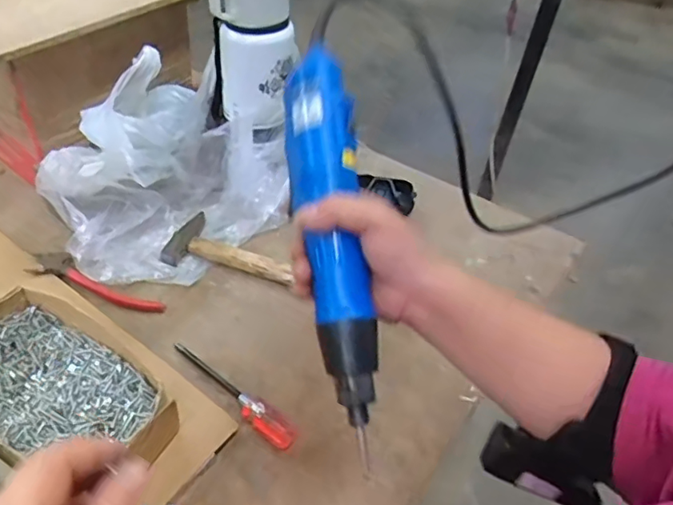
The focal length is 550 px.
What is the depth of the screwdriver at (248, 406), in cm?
46.1
